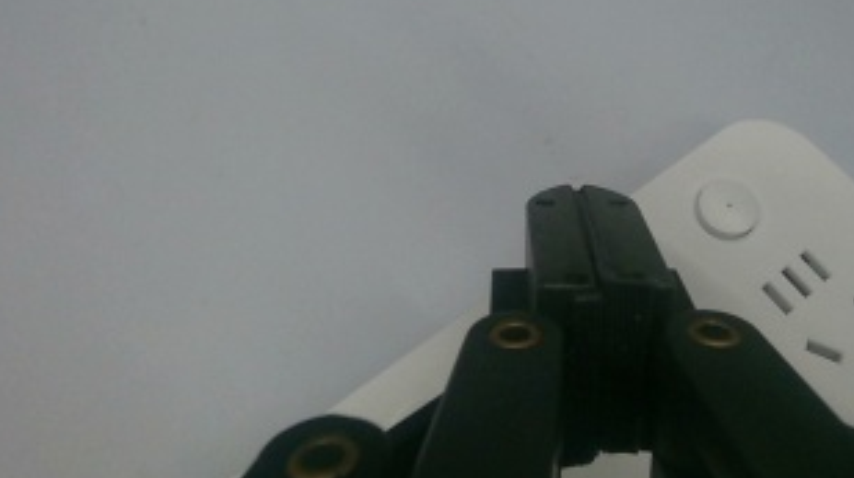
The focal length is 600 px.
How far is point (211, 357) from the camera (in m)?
0.153
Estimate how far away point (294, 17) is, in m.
0.201
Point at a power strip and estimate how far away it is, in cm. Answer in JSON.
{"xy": [789, 252], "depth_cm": 13.7}
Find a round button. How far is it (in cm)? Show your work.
Location: (725, 205)
Opposite edges: (697, 209), (758, 209)
Apparent size = 758 - 697 = 61 px
True size ~ 1.4 cm
Depth = focal length * true size / apparent size = 600 * 1.4 / 61 = 13.8 cm
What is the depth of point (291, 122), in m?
0.183
